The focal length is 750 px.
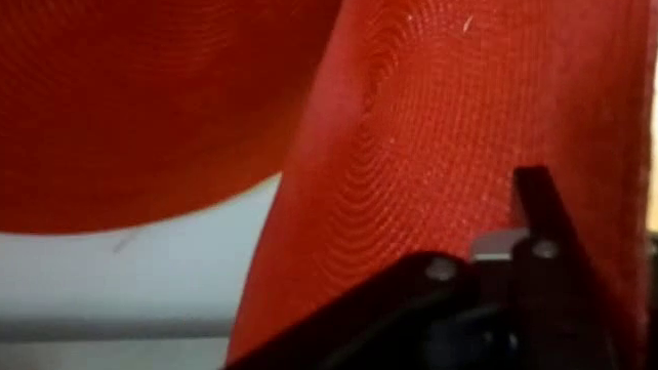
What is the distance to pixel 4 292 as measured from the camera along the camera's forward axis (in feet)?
1.446

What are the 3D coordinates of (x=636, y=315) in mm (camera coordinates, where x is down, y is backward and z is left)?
(20, -111, -47)

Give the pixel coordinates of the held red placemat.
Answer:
(466,7)

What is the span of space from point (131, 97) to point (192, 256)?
15.2cm

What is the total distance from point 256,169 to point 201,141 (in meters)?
0.054

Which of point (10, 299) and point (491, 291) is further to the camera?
point (10, 299)

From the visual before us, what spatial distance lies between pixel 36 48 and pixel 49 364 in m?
0.218

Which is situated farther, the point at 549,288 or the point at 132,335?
the point at 132,335

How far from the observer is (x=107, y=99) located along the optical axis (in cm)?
38.9

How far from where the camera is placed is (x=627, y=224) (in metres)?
0.130

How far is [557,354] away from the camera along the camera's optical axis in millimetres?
92

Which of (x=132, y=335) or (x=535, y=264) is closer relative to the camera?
(x=535, y=264)

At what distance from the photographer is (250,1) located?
1.299 ft

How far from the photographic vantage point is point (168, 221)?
1.572ft

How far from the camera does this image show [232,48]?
411mm

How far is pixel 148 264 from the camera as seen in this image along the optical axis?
19.55 inches

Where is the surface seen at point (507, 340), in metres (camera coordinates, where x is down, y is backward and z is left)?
(0.026, -0.123, -0.029)

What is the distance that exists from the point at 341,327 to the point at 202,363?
49.1 centimetres
